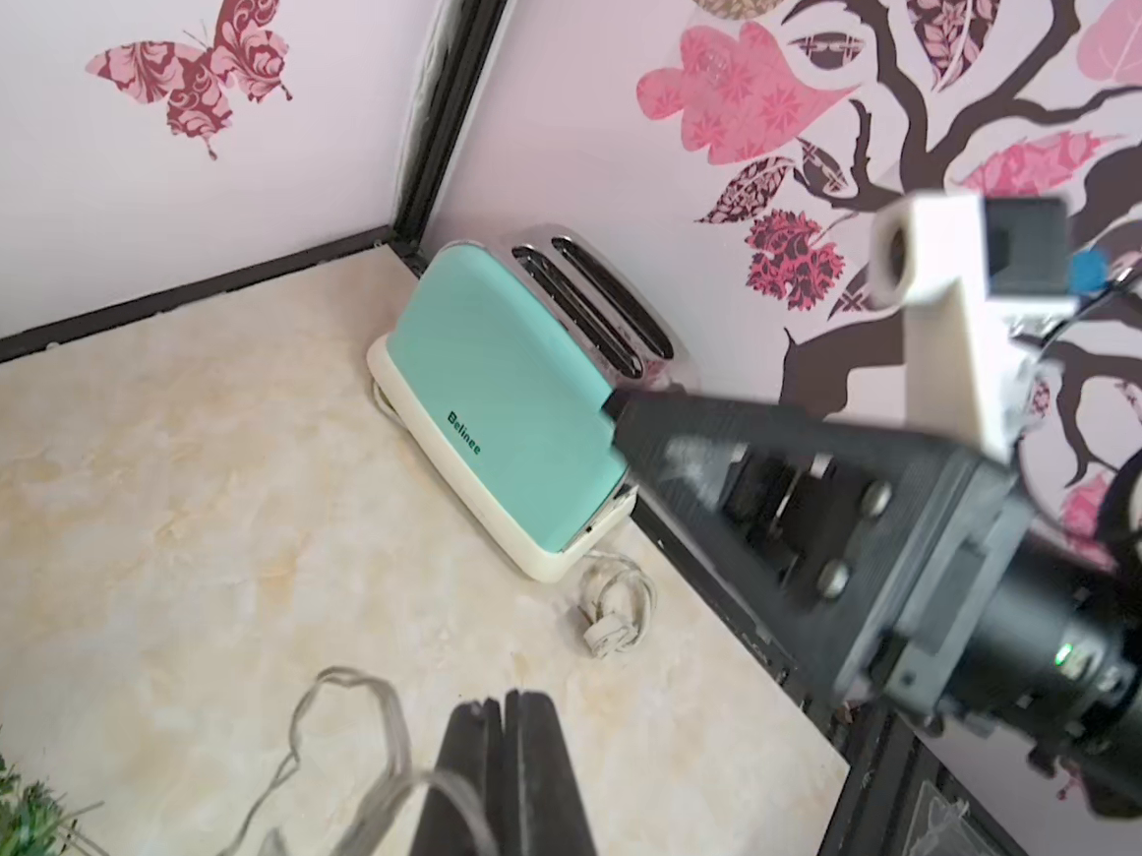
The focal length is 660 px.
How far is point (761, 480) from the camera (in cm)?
18.6
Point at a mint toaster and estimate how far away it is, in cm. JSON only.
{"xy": [525, 333], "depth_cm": 54.0}
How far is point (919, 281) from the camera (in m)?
0.209
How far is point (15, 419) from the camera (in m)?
0.522
